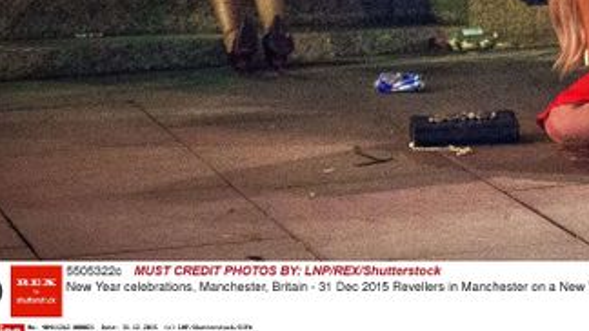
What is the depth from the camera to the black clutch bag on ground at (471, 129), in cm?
835.2
